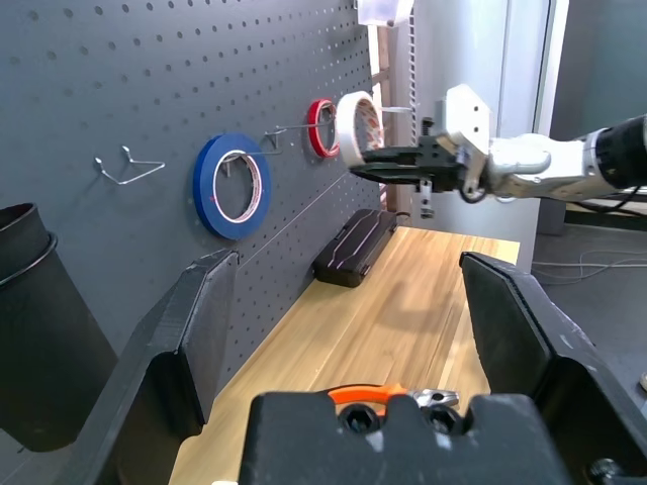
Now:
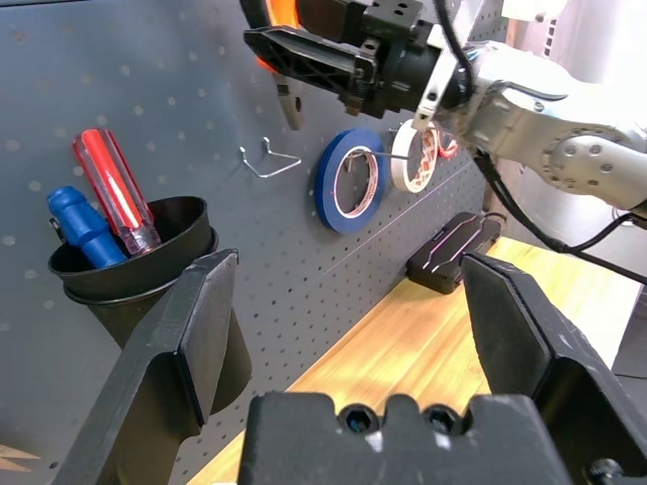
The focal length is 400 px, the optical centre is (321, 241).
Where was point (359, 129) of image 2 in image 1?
[231, 133]
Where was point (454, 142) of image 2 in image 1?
[336, 142]
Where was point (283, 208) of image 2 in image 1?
[161, 219]
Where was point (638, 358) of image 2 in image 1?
hidden
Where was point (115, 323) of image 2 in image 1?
out of view
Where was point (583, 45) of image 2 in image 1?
[439, 49]
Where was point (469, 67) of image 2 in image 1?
moved
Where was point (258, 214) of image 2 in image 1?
[131, 227]
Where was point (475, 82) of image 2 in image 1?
moved
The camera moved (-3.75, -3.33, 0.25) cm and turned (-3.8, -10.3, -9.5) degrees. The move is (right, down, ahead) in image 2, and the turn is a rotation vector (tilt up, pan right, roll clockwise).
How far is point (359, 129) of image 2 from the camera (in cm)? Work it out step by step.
In image 1: (231, 133)
Lens distortion: small
Corrected for the turn = (231, 133) rotated by (3.8, 10.3, 9.5) degrees = (324, 99)
Disparity in x = 324 − 359 = -35 px
Pixels from centre = 324 − 321 = 3 px
Depth = (focal length × move right − pixels from centre × move ahead) / disparity = (400 × (-3.75) − 3 × 0.25) / (-35) = (-1500 − 0.75) / (-35) = -1500.75 / (-35) = 42.9 cm
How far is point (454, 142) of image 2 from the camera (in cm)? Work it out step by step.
In image 1: (336, 142)
Lens distortion: small
Corrected for the turn = (336, 142) rotated by (3.8, 10.3, 9.5) degrees = (429, 120)
Disparity in x = 429 − 454 = -25 px
Pixels from centre = 429 − 321 = 108 px
Depth = (focal length × move right − pixels from centre × move ahead) / disparity = (400 × (-3.75) − 108 × 0.25) / (-25) = (-1500 − 27) / (-25) = -1527 / (-25) = 61.1 cm
